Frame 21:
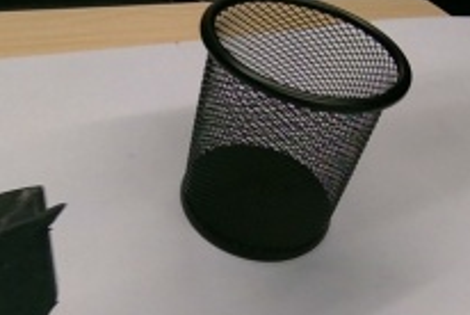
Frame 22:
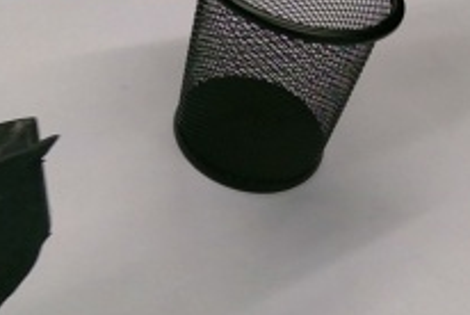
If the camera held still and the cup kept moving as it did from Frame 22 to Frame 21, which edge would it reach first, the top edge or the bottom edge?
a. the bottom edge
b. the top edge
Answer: a.
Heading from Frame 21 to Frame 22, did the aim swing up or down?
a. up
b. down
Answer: b.
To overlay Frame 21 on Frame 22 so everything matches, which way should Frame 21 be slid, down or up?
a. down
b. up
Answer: b.
